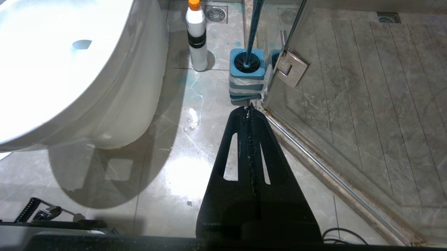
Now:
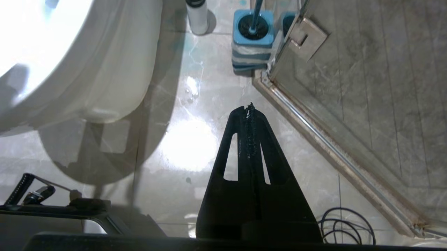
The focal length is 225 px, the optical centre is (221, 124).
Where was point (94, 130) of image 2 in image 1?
[101, 155]
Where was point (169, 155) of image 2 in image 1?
[171, 179]
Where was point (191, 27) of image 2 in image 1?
[193, 64]
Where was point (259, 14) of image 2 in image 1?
[252, 52]
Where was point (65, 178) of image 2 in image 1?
[70, 202]
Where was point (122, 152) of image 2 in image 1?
[127, 177]
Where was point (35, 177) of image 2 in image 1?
[41, 202]
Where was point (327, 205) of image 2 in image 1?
[324, 226]
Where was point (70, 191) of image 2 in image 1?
[74, 215]
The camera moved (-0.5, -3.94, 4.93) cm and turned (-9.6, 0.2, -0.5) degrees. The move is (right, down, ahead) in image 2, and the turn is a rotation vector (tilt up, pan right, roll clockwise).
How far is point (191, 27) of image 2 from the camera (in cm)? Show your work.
Match in image 1: (193, 64)
Lens distortion: small
Corrected for the turn = (193, 64) rotated by (9.6, -0.2, 0.5) degrees = (191, 21)
Parallax in y = 21 − 27 = -6 px, too small to triangulate
Depth by eye ≈ 67.8 cm
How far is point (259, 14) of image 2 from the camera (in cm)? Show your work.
Match in image 1: (252, 52)
Lens distortion: small
Corrected for the turn = (252, 52) rotated by (9.6, -0.2, 0.5) degrees = (254, 8)
Parallax in y = 8 − 14 = -6 px, too small to triangulate
Depth by eye ≈ 53.6 cm
